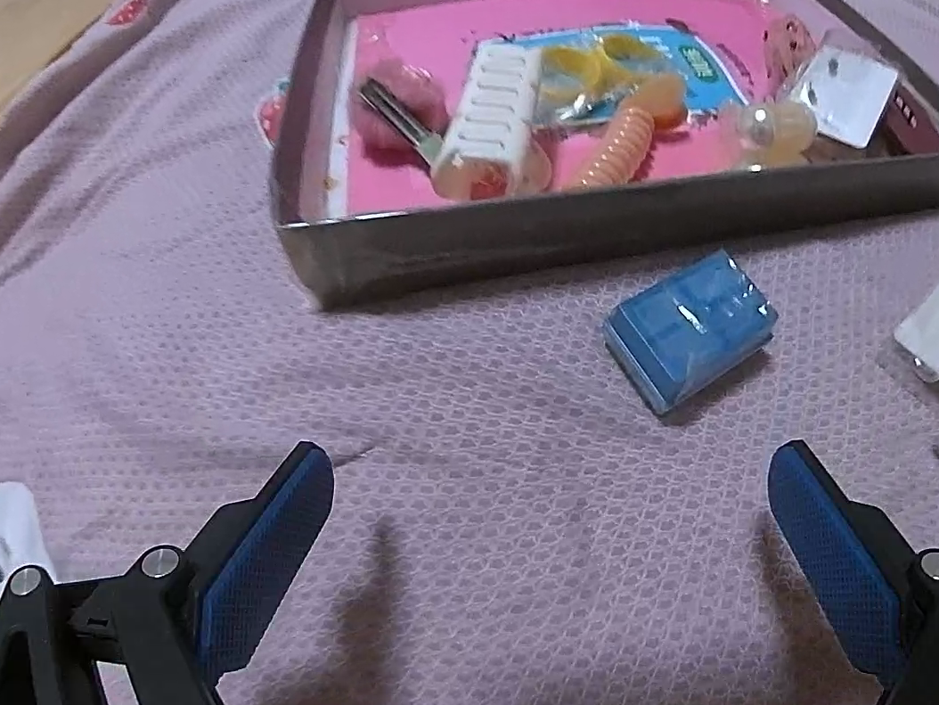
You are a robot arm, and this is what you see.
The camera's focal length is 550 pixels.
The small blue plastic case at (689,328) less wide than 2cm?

no

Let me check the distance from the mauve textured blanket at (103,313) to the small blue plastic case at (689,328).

21.5cm

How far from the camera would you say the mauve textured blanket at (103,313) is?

16.5cm

